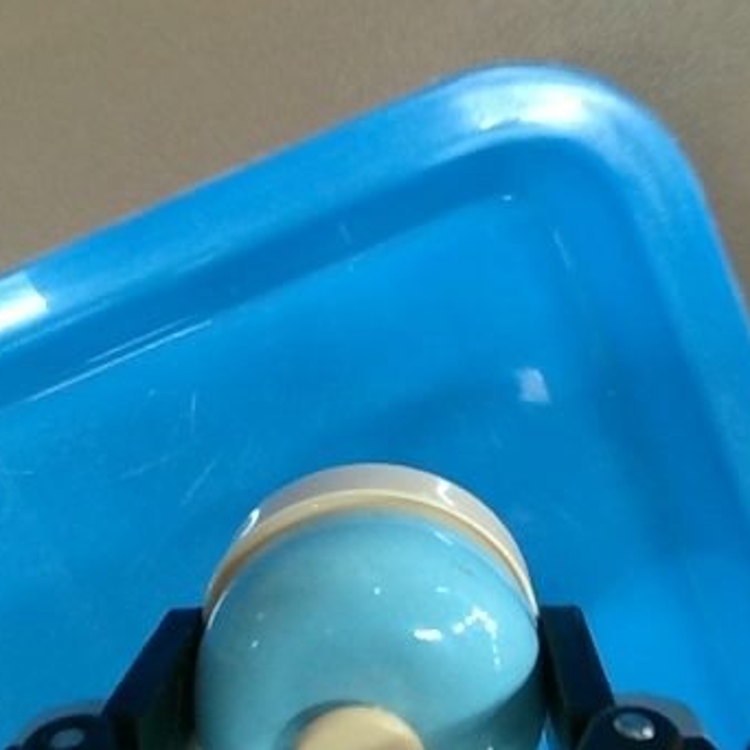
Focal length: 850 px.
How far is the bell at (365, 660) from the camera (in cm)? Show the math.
Real span ≈ 5.2 cm
Endpoints: (198, 660), (538, 660)
Span in the image = 538 − 198 = 340 px
Depth = focal length × real span ÷ span in the image = 850 × 5.2 ÷ 340 = 13.0 cm
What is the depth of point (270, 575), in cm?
12.8
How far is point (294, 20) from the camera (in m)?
0.18
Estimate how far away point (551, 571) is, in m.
0.20
